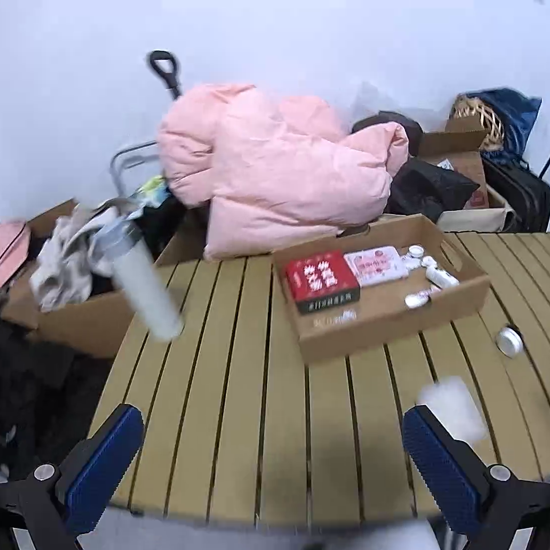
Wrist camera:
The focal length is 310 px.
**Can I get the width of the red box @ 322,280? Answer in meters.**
About 0.107 m.

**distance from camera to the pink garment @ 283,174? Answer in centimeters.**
About 52.7 cm.

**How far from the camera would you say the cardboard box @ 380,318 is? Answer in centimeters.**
About 38.0 cm.

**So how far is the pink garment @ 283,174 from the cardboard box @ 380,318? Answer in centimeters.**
About 32.7 cm.

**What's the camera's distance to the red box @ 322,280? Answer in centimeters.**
About 49.4 cm.

